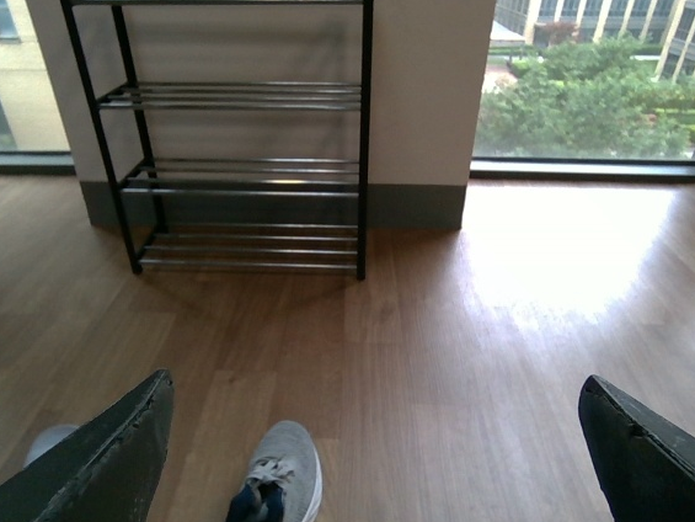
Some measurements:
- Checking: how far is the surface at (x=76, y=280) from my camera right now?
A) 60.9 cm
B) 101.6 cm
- B) 101.6 cm
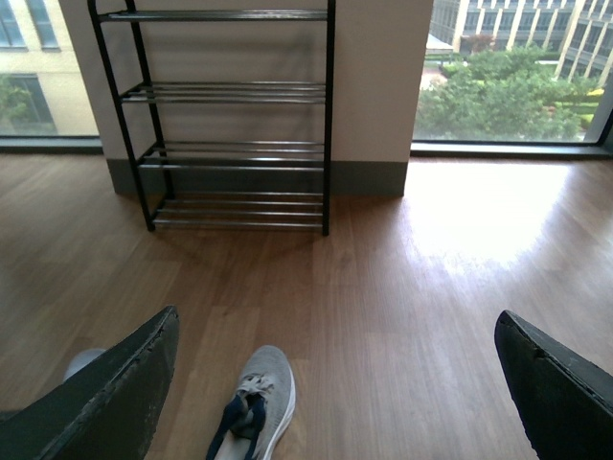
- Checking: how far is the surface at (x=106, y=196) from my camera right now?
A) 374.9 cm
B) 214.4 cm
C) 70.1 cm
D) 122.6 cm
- D) 122.6 cm
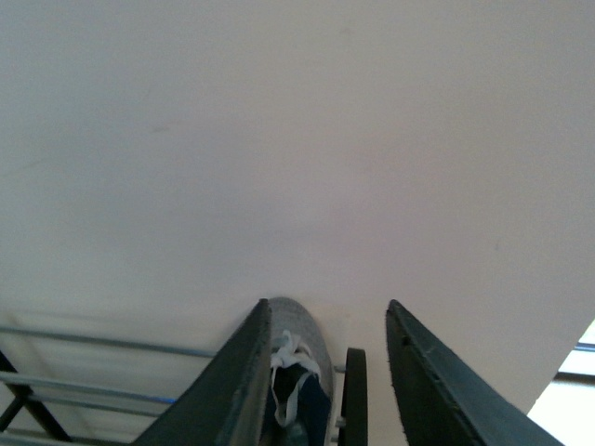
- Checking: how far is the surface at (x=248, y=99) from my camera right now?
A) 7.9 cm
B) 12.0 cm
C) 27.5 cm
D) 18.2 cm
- C) 27.5 cm
